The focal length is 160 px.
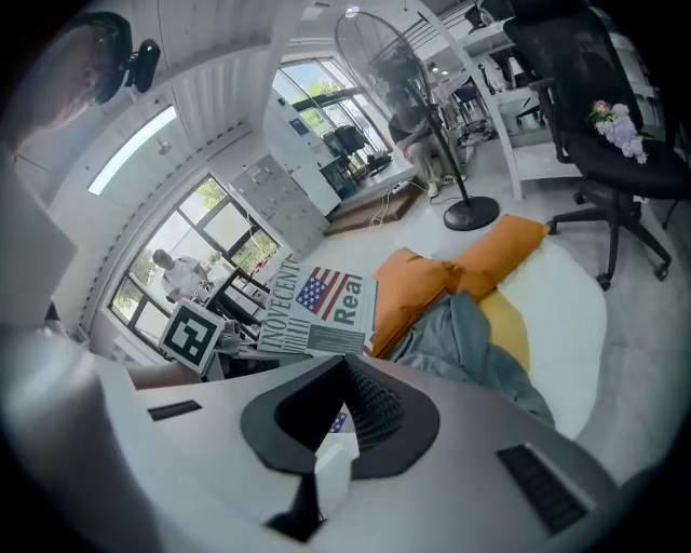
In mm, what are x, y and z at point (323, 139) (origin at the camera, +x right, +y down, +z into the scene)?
(-412, -3413, 3411)

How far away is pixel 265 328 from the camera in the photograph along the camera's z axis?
8.31 inches

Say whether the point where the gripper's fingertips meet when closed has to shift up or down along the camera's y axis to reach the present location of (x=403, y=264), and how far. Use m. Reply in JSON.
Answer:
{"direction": "up", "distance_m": 0.090}

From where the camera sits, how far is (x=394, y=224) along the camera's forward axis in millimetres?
1682

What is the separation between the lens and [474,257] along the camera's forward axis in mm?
396

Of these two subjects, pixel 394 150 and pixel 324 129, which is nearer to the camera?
pixel 324 129

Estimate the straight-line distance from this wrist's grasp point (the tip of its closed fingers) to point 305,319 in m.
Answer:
0.13

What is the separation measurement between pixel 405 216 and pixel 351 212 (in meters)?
1.22

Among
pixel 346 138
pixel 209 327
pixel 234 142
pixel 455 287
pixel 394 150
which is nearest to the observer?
pixel 209 327

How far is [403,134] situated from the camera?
4.233ft

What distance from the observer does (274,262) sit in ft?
9.30

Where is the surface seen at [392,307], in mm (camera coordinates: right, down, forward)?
(157, 97, 465)

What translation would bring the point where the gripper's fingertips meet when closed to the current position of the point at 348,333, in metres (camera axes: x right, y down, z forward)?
(0.020, 0.035, 0.130)

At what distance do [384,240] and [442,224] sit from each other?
0.58 m

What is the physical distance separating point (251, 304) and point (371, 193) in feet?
9.23

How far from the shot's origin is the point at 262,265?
2.72 meters

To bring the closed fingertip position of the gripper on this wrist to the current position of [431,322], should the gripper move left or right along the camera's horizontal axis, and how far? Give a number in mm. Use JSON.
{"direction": "right", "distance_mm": 257}

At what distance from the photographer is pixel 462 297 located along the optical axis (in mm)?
385

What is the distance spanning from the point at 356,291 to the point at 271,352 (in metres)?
0.15

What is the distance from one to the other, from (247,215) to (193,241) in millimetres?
1288

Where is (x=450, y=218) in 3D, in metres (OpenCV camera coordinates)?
(0.835, -0.421, 1.048)

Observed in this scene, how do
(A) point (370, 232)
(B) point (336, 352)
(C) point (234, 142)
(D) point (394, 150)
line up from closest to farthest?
(B) point (336, 352) < (A) point (370, 232) < (C) point (234, 142) < (D) point (394, 150)

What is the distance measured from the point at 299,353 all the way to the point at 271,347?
1.58 inches

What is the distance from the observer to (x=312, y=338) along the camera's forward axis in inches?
8.73

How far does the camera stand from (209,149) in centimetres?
220.7

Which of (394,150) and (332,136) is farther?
(394,150)

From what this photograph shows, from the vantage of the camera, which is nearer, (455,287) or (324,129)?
(455,287)
